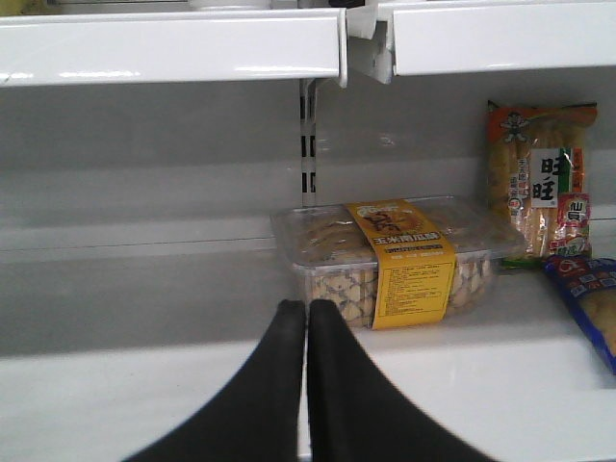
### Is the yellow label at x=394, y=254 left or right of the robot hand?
right

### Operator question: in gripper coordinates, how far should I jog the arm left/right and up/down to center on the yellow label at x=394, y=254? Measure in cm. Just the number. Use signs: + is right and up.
8.2, -12.3

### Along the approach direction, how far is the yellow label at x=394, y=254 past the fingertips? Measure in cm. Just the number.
29.7

